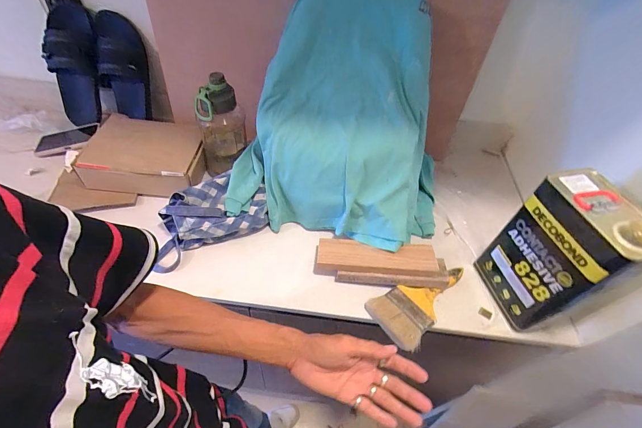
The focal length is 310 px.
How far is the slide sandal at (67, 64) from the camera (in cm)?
82.6
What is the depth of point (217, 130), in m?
0.697
